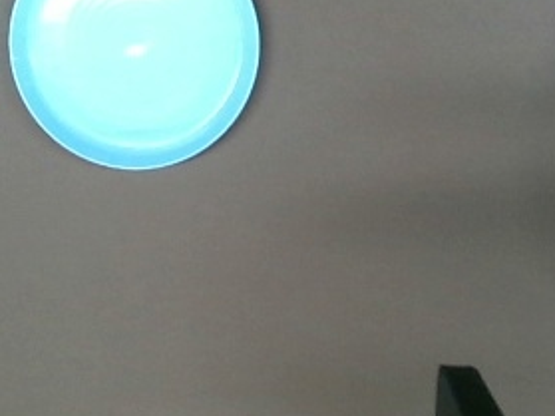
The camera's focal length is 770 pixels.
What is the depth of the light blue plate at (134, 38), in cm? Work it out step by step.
Actual span ≈ 18.6 cm
Edge pixels: (10, 43), (259, 43)
Span in pixels = 259 - 10 = 249 px
Depth = focal length · actual span / span in pixels = 770 · 18.6 / 249 = 57.5 cm
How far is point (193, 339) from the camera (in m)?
0.610
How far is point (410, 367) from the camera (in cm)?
60.9
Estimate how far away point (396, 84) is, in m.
0.586
